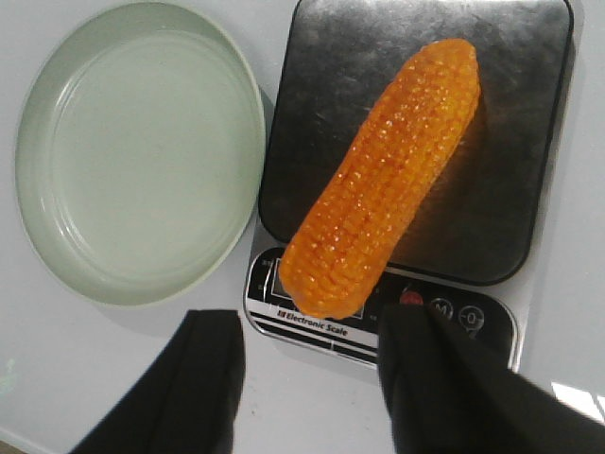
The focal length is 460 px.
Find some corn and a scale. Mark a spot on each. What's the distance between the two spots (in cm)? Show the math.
Corn: pixel (335, 259), depth: about 20.1 cm
Scale: pixel (458, 262), depth: about 22.1 cm
Gap in the image plane: about 6.0 cm
Depth gap = 22.1 - 20.1 = 2.0 cm
Total distance = sqrt(gap in the image plane^2 + depth gap^2) = sqrt(6.0^2 + 2.0^2) = 6.3 cm
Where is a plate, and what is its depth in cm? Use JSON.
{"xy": [139, 156], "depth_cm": 32.3}
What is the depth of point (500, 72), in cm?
21.9
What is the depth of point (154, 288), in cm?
30.3
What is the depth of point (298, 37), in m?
0.25
